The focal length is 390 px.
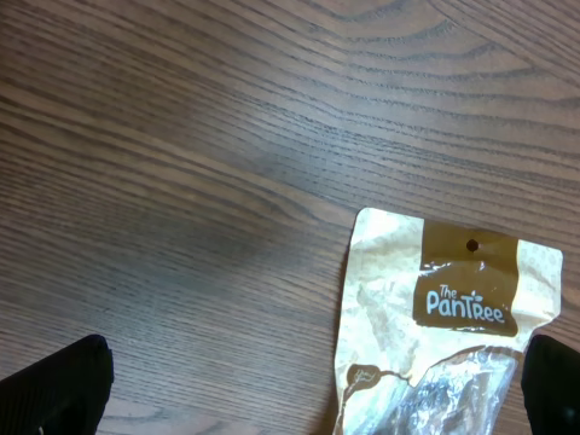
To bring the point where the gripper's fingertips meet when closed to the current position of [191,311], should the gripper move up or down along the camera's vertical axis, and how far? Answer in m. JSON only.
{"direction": "down", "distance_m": 0.023}

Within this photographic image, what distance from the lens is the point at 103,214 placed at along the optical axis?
22.2 centimetres

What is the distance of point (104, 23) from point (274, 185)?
0.12 metres

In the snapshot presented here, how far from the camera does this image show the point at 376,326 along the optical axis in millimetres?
249

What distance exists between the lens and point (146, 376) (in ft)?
0.81

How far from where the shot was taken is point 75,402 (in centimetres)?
8.5

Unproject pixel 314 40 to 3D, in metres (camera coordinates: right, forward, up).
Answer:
(0.014, 0.216, 0.098)

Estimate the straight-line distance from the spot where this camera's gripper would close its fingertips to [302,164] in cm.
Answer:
15.0

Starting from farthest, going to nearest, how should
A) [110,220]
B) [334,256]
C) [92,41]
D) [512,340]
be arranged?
[334,256] > [110,220] > [92,41] > [512,340]

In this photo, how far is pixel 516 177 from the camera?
249mm

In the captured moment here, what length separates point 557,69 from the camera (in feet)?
0.77

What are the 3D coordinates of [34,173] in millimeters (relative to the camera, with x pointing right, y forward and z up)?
(-135, 213, 23)

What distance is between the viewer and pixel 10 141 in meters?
0.21

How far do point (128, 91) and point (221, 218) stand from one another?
83 mm

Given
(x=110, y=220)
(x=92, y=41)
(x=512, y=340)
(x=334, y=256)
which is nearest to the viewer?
(x=512, y=340)

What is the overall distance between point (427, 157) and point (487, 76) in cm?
6.1

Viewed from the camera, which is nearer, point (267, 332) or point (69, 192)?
point (69, 192)

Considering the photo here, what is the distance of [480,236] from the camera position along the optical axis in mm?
253

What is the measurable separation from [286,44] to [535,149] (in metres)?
0.17

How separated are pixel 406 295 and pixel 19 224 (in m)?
0.23

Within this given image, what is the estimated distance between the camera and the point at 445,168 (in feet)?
0.79

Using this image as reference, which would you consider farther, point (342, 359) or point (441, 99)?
point (342, 359)

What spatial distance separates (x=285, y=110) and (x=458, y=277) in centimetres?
15.4

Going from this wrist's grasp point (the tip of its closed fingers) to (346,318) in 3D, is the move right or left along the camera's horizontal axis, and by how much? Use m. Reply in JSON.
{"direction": "right", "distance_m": 0.032}

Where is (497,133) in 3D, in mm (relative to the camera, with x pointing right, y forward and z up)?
(131, 240, 53)

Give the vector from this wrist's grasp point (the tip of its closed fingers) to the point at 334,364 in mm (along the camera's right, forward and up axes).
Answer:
(26, 166, -65)

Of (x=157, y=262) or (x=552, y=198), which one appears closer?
(x=157, y=262)
